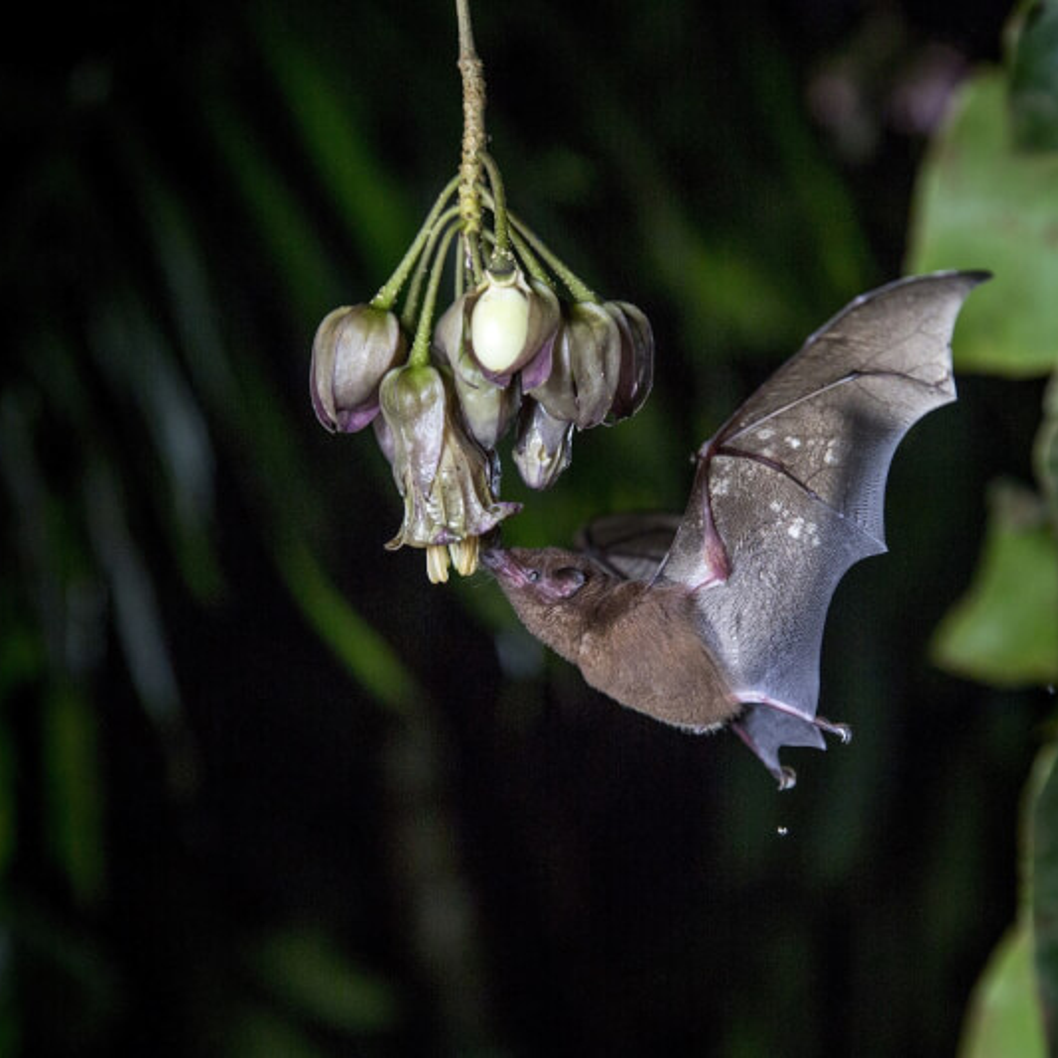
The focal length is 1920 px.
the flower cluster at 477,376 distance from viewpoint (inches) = 17.6
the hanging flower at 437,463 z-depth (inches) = 17.6
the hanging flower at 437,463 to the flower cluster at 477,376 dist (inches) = 0.9
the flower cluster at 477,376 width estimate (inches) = 3.0
